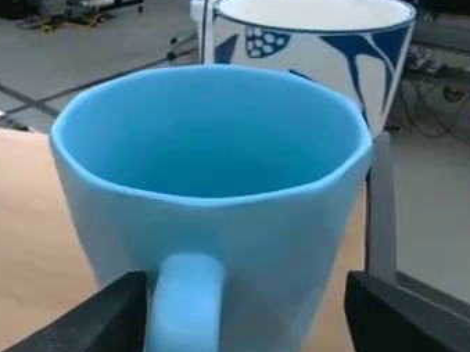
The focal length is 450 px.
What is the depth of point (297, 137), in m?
0.143
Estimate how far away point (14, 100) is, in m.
2.808
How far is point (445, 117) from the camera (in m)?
2.525
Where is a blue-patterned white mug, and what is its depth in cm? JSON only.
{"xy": [325, 33], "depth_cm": 16.1}
